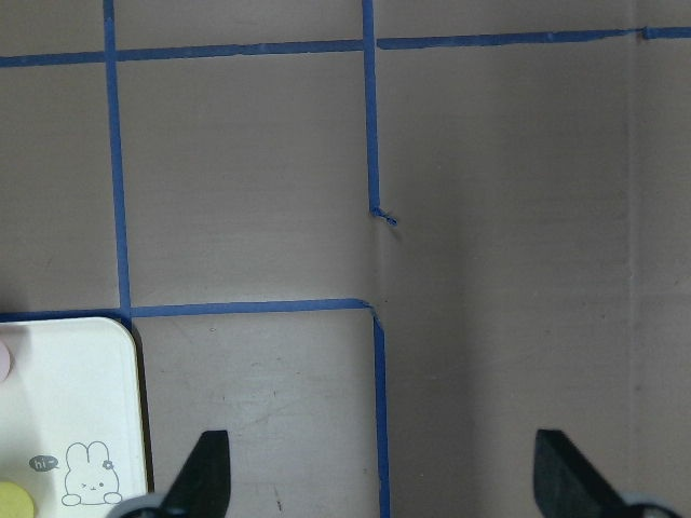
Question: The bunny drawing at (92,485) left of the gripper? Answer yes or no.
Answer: Yes.

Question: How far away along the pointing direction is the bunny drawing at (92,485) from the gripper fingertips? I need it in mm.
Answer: It's 303 mm.

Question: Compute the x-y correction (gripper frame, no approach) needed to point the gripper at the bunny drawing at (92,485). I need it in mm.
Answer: It's 264 mm left and 196 mm down.

